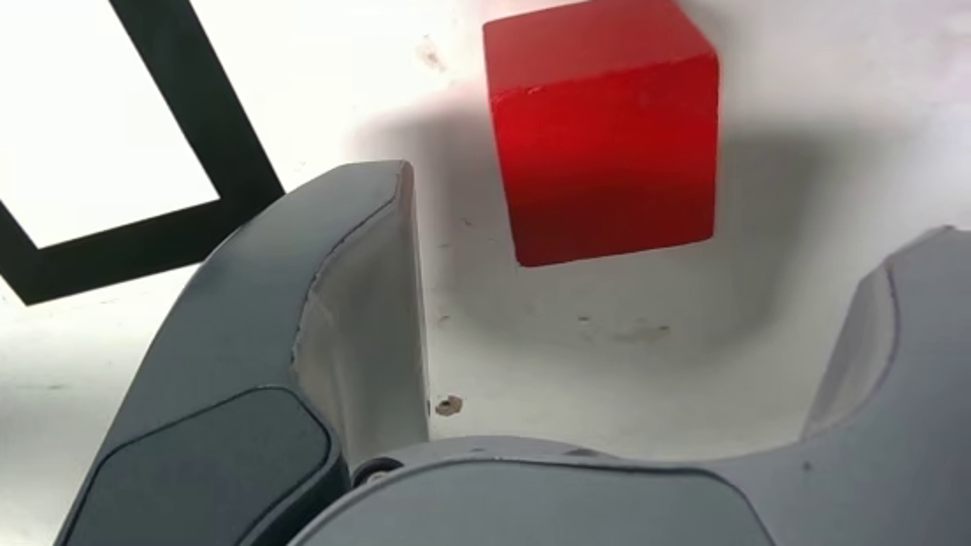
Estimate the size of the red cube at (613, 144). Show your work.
Physical size ≈ 5.4 cm
Edges: (590, 1), (630, 251)
Apparent size = √((630 − 590)² + (251 − 1)²) = 253 px
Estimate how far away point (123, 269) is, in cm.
20.3
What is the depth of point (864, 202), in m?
0.17
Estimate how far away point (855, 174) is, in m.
0.17
